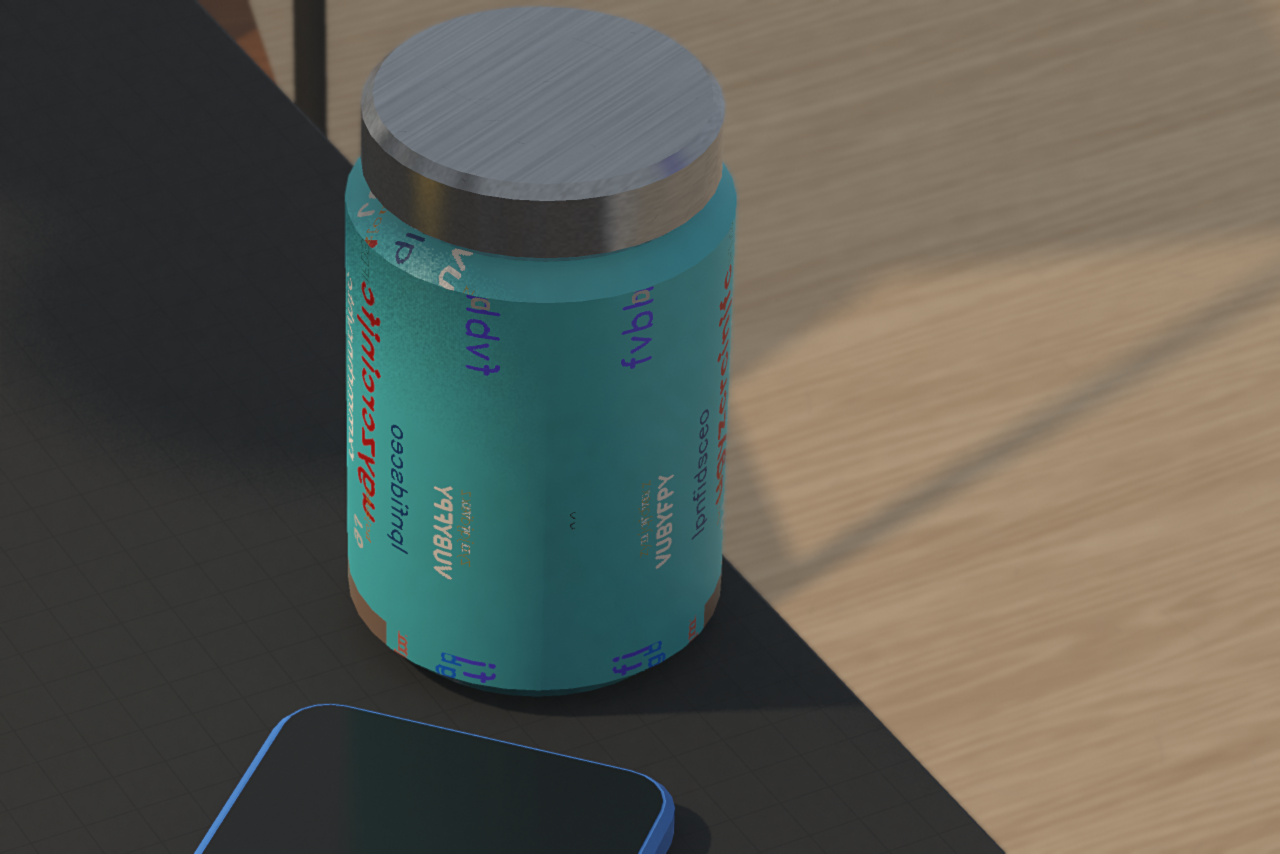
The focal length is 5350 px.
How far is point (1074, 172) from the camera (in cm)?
227.9
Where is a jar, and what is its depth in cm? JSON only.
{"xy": [538, 349], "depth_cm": 87.6}
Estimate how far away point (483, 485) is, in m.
0.893
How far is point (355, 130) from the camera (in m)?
2.292
